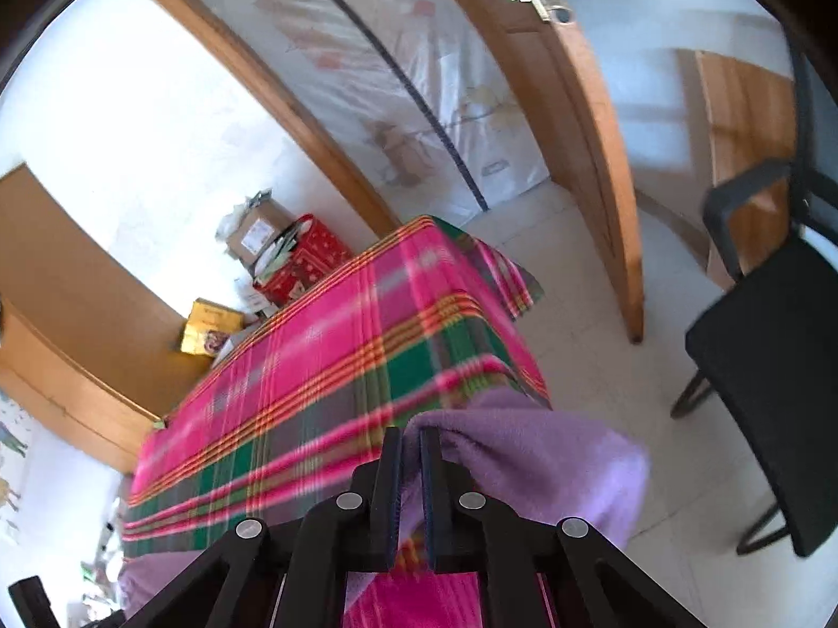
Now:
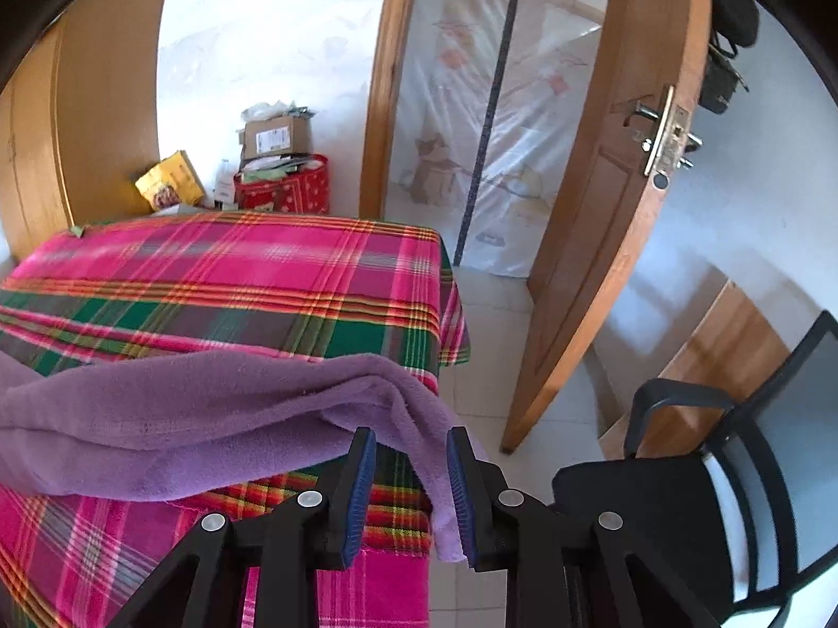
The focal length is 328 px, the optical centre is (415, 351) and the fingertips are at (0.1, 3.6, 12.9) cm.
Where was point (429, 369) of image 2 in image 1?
[482, 350]
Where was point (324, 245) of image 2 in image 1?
[344, 300]
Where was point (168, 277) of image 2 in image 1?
[248, 414]
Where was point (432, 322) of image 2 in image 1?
[464, 304]
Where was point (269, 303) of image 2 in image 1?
[329, 384]
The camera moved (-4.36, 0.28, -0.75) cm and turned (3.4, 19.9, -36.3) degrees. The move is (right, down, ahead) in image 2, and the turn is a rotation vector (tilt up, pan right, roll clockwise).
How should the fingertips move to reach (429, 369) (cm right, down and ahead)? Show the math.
Match in image 1: (482, 350)
Lens distortion: small
Corrected for the turn = (482, 350) rotated by (-3.4, -19.9, 36.3) degrees = (356, 373)
Parallax in x = 356 - 429 = -73 px
Pixels from centre = 356 - 415 = -59 px
Depth = (focal length * move right - pixels from centre * move ahead) / parallax = (328 * (-4.36) - (-59) * (-0.75)) / (-73) = (-1430.08 - 44.25) / (-73) = -1474.33 / (-73) = 20.2 cm
Right of the camera = (x - centre x) * depth / focal length = (429 - 415) * 20.2 / 328 = 0.9 cm
Down from the camera = (y - centre y) * depth / focal length = (369 - 351) * 20.2 / 328 = 1.1 cm
From the fingertips = (right, down, depth) - fingertips = (0.9, 1.1, 20.2) - (0.1, 3.6, 12.9) = (0.8, -2.5, 7.3) cm
Would the fingertips close on that exact spot? no
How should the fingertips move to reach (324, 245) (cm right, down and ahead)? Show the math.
Match in image 1: (344, 300)
Lens distortion: too large to triangulate
Depth by eye ~ 29.0 cm
Right of the camera ~ -8.6 cm
Down from the camera ~ -10.0 cm
From the fingertips = (right, down, depth) - fingertips = (-8.6, -10.0, 29.0) - (0.1, 3.6, 12.9) = (-8.7, -13.6, 16.1) cm
Would the fingertips close on that exact spot? no
